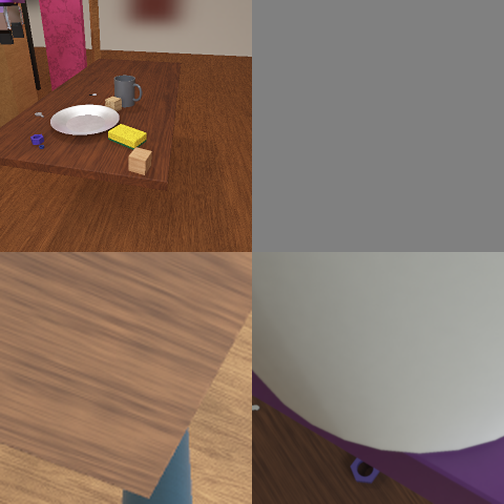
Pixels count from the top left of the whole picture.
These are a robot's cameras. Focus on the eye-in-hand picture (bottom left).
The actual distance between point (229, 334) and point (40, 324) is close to 111 millimeters.
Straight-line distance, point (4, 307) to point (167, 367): 102 millimeters.
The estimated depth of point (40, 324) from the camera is 420 millimeters.
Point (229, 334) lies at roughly 417 millimeters from the camera.
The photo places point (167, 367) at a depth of 428 millimeters.
